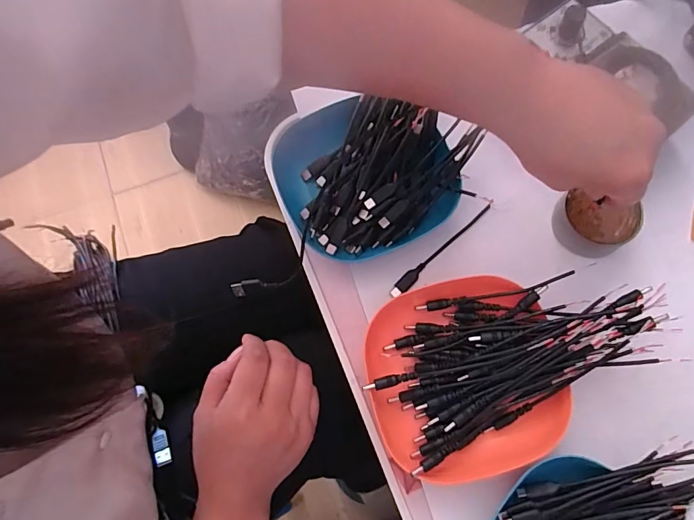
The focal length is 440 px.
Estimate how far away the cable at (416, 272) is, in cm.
36.9
